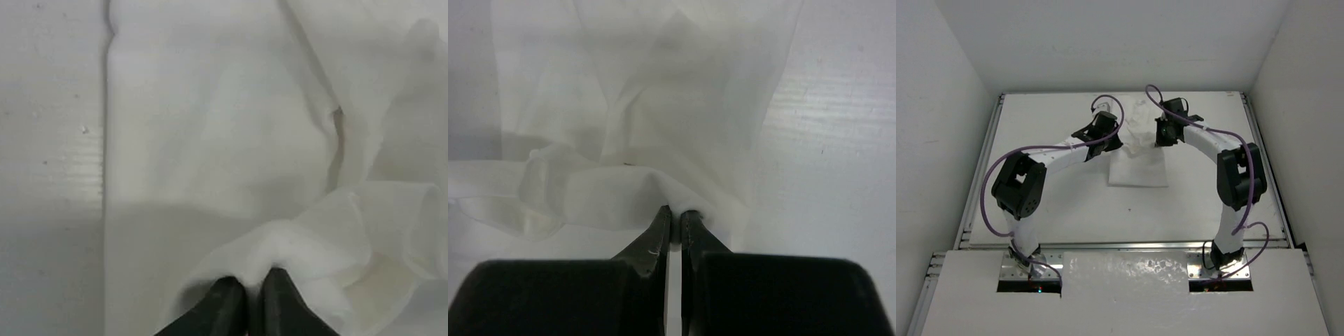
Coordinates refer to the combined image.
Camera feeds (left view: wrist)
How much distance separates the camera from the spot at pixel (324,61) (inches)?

approximately 10.1 inches

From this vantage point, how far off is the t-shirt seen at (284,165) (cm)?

approximately 24.8 centimetres

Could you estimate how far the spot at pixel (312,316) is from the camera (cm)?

approximately 9.9 centimetres

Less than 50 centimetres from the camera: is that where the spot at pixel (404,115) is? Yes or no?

yes

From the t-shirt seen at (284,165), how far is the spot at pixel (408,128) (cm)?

approximately 8.0 centimetres

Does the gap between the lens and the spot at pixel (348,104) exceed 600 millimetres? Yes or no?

no

